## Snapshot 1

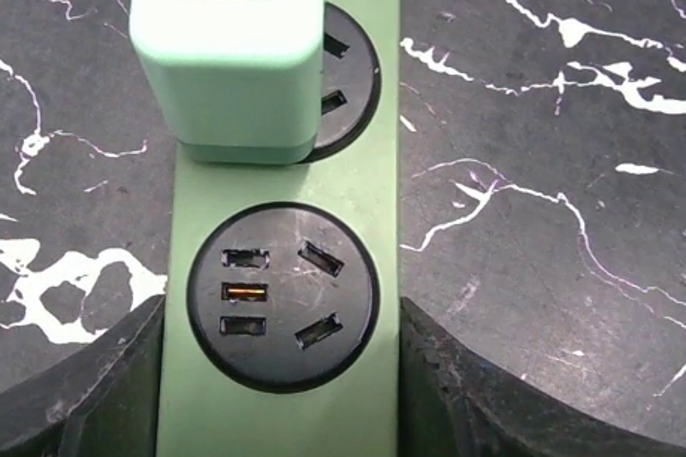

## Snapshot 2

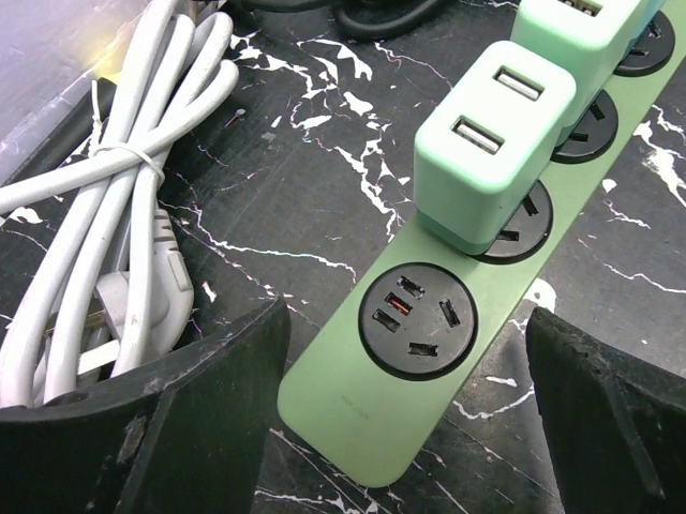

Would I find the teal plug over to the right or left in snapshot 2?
right
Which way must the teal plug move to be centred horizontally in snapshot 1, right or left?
right
